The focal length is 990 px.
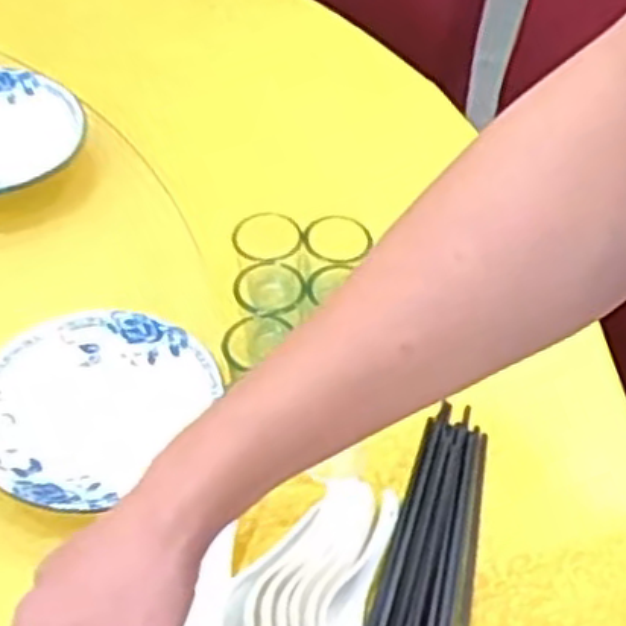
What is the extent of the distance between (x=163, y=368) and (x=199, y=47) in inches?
18.93

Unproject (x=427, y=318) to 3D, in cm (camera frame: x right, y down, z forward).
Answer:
(4.3, 0.2, 36.8)

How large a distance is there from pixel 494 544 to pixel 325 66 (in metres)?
0.594

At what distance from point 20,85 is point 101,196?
0.372 feet

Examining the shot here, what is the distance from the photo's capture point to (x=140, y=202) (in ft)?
3.003

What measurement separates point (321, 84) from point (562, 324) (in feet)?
2.381

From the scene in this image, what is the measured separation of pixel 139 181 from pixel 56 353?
25.0cm

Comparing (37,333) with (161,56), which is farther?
(161,56)

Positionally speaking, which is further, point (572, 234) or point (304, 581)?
point (304, 581)

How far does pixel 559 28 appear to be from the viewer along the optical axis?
41.02 inches

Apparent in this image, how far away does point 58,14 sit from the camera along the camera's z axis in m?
1.076

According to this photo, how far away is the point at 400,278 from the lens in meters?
0.364

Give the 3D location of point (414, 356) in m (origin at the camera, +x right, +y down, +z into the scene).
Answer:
(0.039, 0.017, 0.376)

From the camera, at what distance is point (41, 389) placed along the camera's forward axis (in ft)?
2.272

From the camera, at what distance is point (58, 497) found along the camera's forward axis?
62.8 cm

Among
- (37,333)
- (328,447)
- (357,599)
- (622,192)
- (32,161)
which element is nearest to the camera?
(622,192)

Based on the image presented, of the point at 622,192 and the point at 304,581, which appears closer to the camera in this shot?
the point at 622,192

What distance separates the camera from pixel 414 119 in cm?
103.9

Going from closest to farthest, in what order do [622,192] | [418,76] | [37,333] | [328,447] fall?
[622,192]
[328,447]
[37,333]
[418,76]

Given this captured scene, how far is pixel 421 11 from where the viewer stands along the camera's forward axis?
1.456 m

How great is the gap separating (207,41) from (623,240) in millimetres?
793

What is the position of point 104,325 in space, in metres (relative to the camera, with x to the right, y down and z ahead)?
(-0.144, 0.010, 0.715)

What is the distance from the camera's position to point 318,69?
1.063 meters
